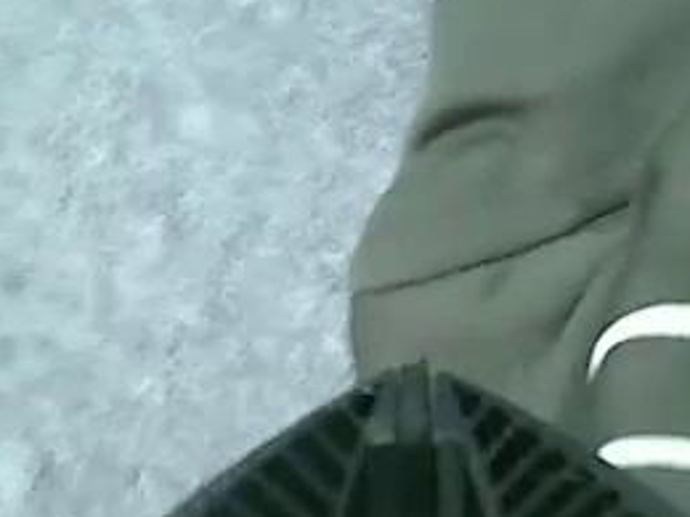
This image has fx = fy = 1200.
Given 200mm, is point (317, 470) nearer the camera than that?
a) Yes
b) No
a

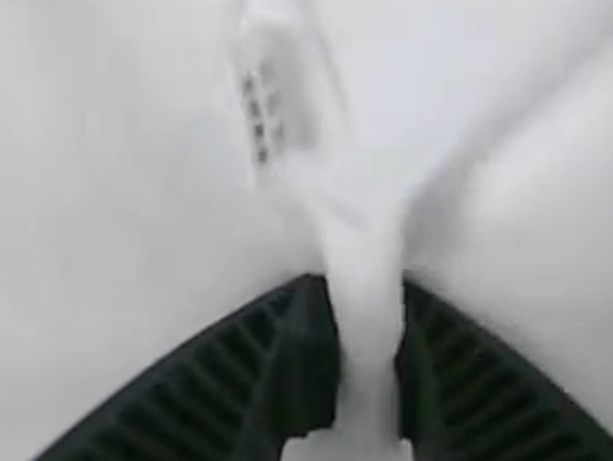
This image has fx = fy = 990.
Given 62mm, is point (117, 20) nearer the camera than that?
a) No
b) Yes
a

